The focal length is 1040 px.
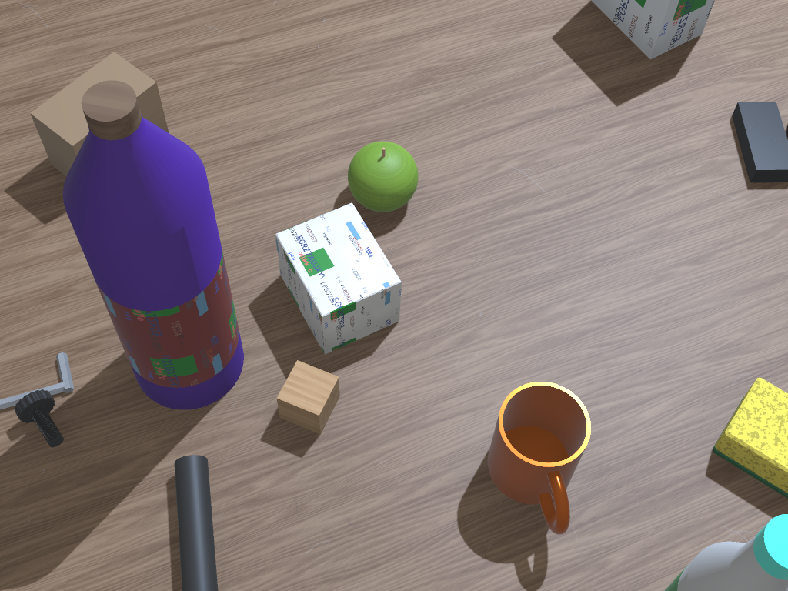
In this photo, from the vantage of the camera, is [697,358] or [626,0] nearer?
[697,358]

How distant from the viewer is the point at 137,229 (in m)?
0.62

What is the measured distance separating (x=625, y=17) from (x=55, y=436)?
66.2cm

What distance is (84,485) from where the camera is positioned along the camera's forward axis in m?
0.79

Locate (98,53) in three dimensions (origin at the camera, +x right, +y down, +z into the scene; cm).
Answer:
(-28.7, -23.5, 101.1)

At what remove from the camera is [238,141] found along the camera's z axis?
3.147ft

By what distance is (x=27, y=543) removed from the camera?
76.1 centimetres

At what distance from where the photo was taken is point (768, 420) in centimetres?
78.7

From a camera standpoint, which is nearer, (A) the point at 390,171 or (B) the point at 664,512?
(B) the point at 664,512

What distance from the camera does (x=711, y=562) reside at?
605mm

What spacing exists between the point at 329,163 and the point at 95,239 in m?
0.36

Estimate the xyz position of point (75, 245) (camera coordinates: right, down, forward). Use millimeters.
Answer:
(-275, -43, 896)

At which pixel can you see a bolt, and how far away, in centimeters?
(39, 414), 79.3 centimeters

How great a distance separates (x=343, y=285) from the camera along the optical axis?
808mm

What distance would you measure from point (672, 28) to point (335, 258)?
427 millimetres

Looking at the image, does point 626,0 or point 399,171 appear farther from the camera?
point 626,0

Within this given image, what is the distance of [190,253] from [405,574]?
28.6cm

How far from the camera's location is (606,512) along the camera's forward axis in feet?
2.58
